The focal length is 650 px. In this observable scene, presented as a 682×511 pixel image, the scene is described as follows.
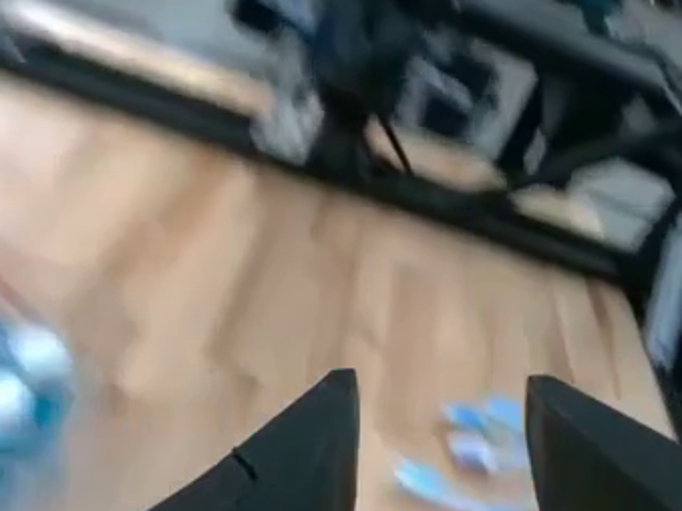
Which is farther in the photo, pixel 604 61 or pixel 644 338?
pixel 604 61

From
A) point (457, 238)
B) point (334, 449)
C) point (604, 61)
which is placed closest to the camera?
point (334, 449)

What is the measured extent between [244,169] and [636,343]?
44.0 cm

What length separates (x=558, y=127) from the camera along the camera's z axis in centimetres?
103.4

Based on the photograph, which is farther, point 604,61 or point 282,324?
point 604,61

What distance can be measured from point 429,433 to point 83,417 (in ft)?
0.773

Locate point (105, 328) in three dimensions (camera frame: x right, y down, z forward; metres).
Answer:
(-0.163, 0.051, 0.461)

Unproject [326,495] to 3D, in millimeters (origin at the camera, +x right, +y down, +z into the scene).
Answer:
(-2, 29, 77)

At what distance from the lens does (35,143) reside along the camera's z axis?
602mm

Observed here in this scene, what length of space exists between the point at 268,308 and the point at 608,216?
526 mm

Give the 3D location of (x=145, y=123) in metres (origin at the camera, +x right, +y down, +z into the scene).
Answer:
(-0.197, -0.133, 0.683)

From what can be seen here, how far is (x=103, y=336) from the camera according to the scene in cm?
45.6

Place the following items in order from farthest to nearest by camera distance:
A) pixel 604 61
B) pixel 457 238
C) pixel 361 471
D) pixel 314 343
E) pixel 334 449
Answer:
pixel 604 61 → pixel 457 238 → pixel 314 343 → pixel 361 471 → pixel 334 449

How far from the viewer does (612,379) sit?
591mm

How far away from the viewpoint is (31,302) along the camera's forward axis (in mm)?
460

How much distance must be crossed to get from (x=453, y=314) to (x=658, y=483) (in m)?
0.532

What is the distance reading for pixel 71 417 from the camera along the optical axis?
1.314 feet

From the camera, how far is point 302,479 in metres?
0.068

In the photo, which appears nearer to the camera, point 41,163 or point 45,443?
point 45,443

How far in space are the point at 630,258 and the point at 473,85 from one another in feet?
1.215

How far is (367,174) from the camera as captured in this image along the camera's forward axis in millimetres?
699

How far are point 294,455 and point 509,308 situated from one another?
579 mm

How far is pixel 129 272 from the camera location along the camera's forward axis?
1.678 feet
